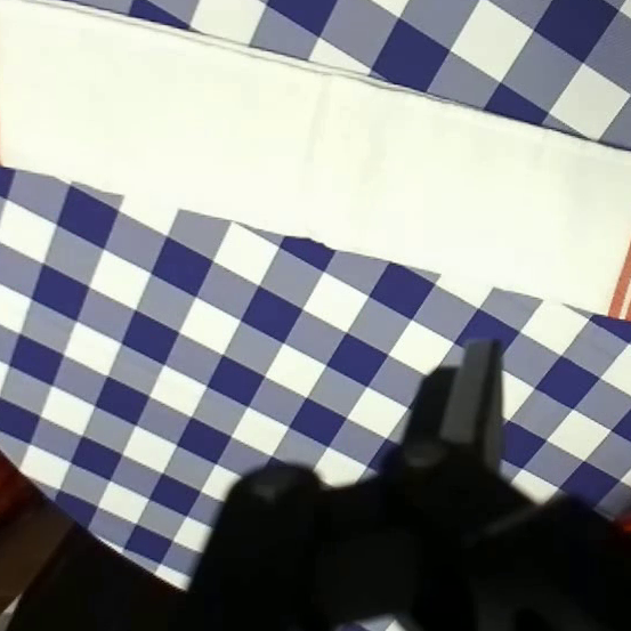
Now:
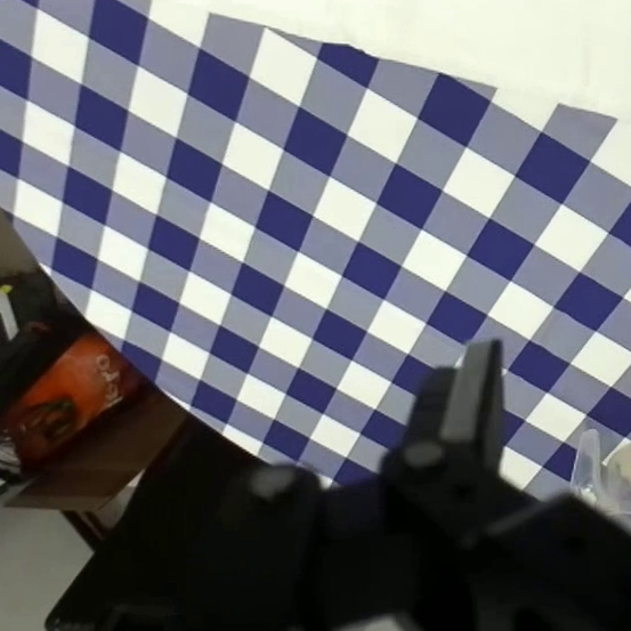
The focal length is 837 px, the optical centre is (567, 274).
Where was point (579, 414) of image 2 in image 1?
hidden
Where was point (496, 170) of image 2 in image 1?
[438, 338]
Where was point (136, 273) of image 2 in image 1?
[79, 428]
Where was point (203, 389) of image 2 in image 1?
[139, 532]
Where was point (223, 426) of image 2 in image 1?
[156, 566]
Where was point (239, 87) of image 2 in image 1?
[202, 269]
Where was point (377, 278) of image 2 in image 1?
[322, 429]
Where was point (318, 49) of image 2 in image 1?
[281, 241]
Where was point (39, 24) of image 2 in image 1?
[6, 213]
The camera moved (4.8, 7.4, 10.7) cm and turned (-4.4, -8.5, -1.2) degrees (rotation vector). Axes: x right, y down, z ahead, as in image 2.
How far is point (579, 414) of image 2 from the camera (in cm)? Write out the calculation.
Same point in image 1: hidden, so can't triangulate
Estimated depth ≈ 74.0 cm
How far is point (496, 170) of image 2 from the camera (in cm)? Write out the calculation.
Same point in image 1: (438, 338)
Lens distortion: small
Without the rotation = (438, 338) rotated by (4.4, 8.5, 1.2) degrees = (563, 272)
Disparity in y = 272 − 170 = 102 px
Pixels from centre = 272 − 274 = -2 px
Depth = (focal length × move down − pixels from centre × move ahead) ÷ disparity = (837 × 7.4 − (-2) × 10.7) ÷ 102 = (6193.8 − (-21.4)) ÷ 102 = 6215.2 ÷ 102 = 60.9 cm
